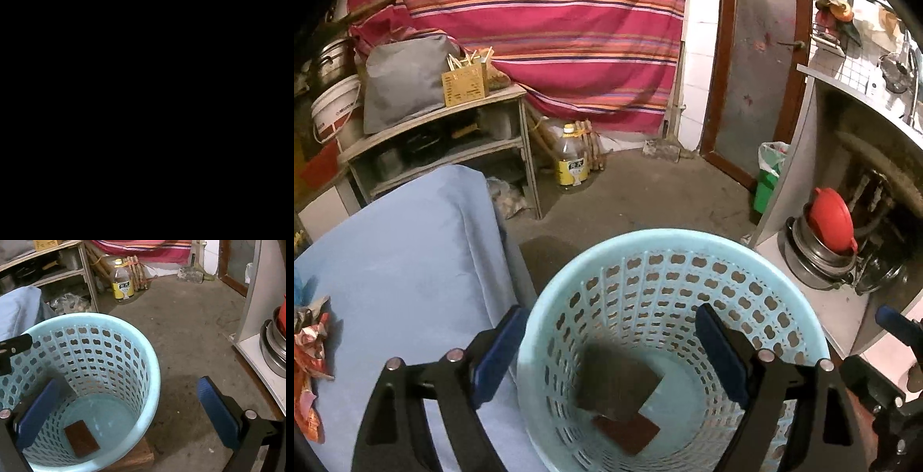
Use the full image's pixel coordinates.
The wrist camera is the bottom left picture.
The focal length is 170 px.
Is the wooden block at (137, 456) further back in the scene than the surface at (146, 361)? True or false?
true
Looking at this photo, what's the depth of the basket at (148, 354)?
21 cm
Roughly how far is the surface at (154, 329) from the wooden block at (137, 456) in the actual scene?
81 cm
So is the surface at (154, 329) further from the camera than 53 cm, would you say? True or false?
true
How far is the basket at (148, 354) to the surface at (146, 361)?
1 cm
